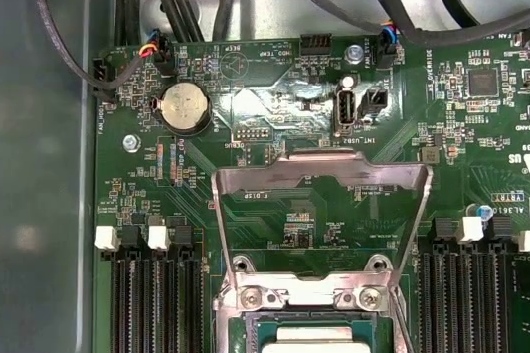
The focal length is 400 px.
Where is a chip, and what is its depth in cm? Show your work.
Location: (481, 80)
Edge pixels: (468, 83), (497, 83)
Size in pixels = 497 - 468 = 29 px
Actual size ~ 1.1 cm
Distance from the camera = focal length * actual size / size in pixels = 400 * 1.1 / 29 = 15.2 cm
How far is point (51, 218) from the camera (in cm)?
14.2
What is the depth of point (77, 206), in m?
0.158
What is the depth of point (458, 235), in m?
0.143
